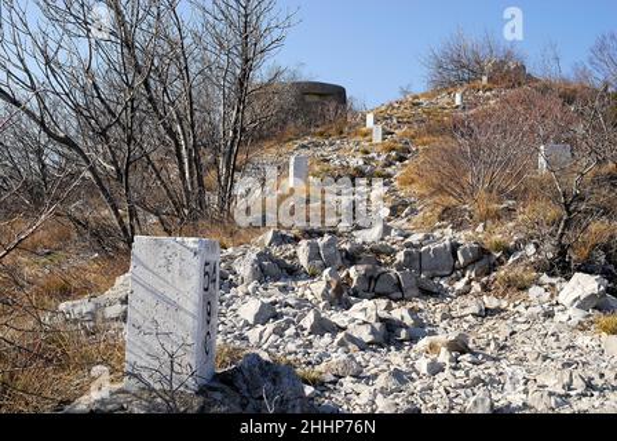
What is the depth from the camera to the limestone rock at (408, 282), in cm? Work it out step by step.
Opposite edges: (405, 269), (413, 298)
Real size across the line of sight: about 29.3 cm
Size in the image = sqrt((413 - 405)^2 + (298 - 269)^2) = 30 px
Focal length: about 550 px
Depth = focal length * real size / size in the image = 550 * 29.3 / 30 = 537.2 cm
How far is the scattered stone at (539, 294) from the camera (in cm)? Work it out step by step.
Opposite edges: (528, 294), (550, 294)
Real size across the line of sight: about 20.5 cm
Size in the image = 550 - 528 = 22 px
Depth = focal length * real size / size in the image = 550 * 20.5 / 22 = 512.5 cm
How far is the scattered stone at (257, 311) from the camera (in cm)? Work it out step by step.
Opposite edges: (237, 312), (276, 312)
Real size across the line of sight: about 32.7 cm
Size in the image = 276 - 237 = 39 px
Depth = focal length * real size / size in the image = 550 * 32.7 / 39 = 461.2 cm
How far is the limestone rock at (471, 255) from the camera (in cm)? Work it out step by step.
Opposite edges: (456, 254), (483, 254)
Real size across the line of sight: about 28.3 cm
Size in the image = 483 - 456 = 27 px
Depth = focal length * real size / size in the image = 550 * 28.3 / 27 = 576.5 cm
